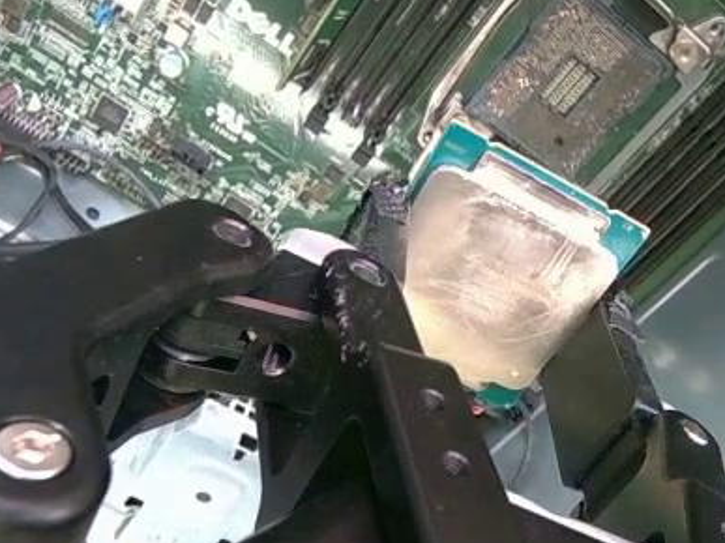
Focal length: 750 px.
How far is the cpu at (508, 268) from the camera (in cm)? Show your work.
Real size ≈ 4.4 cm
Endpoints: (408, 188), (576, 323)
Size in pixels = √((576 - 408)² + (323 - 188)²) = 216 px
Depth = focal length · real size / size in pixels = 750 · 4.4 / 216 = 15.3 cm
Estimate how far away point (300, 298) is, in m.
0.110
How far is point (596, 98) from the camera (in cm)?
27.2
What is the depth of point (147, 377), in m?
0.097
